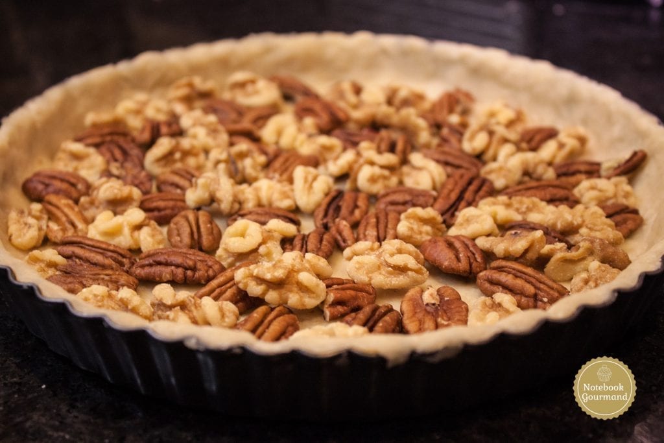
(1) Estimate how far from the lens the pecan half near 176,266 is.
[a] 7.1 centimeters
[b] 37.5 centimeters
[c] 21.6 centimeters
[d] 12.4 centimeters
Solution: [b] 37.5 centimeters
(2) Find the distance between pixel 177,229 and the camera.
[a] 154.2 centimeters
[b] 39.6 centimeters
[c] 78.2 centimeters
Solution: [b] 39.6 centimeters
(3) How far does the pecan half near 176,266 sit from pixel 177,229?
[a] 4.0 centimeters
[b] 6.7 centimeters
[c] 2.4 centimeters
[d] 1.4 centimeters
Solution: [c] 2.4 centimeters
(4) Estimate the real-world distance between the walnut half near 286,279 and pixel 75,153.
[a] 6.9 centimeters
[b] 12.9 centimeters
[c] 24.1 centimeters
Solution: [b] 12.9 centimeters
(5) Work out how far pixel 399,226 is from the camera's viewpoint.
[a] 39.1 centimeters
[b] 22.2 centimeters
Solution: [a] 39.1 centimeters
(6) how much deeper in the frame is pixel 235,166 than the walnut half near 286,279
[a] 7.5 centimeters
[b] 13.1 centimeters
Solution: [a] 7.5 centimeters
